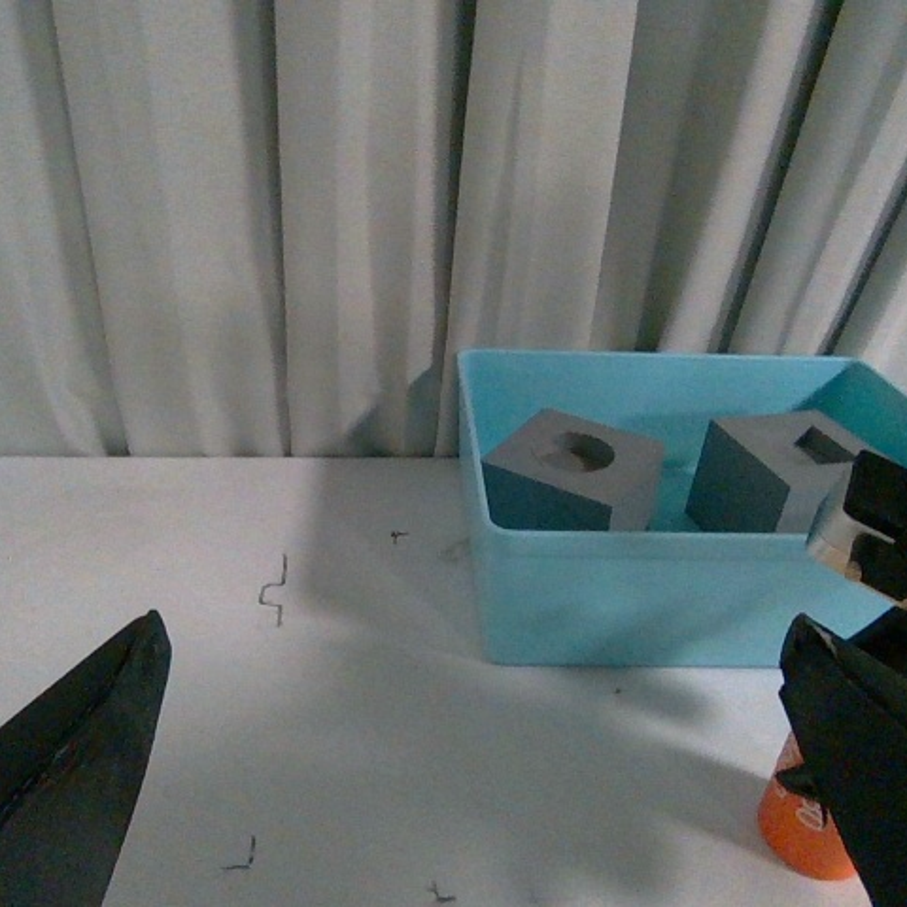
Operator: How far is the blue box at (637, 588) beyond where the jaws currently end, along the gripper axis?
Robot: It's 9.2in.
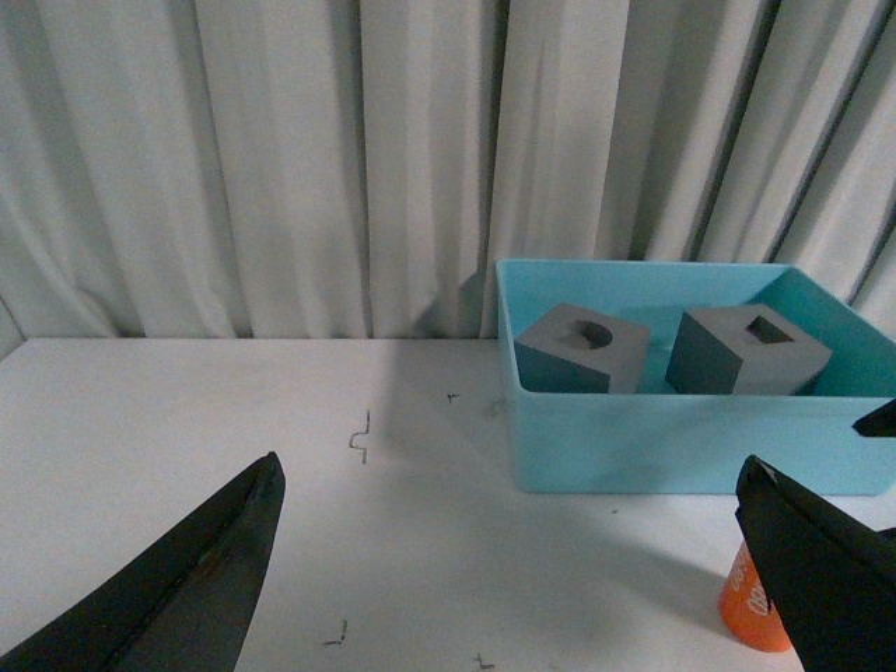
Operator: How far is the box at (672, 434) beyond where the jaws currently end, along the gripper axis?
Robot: It's 9.3in.
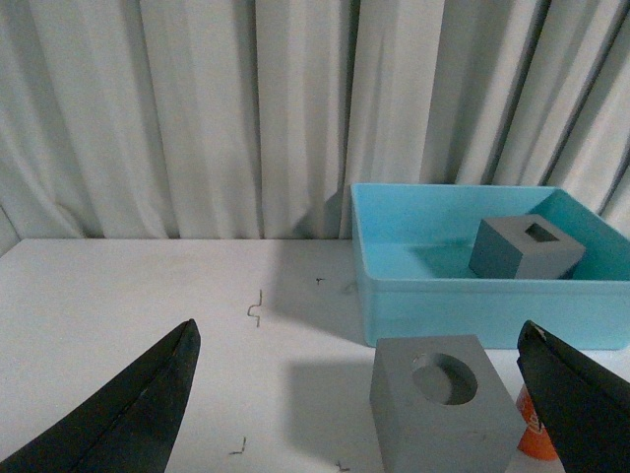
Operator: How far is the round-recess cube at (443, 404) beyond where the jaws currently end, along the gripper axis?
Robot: It's 4.7in.
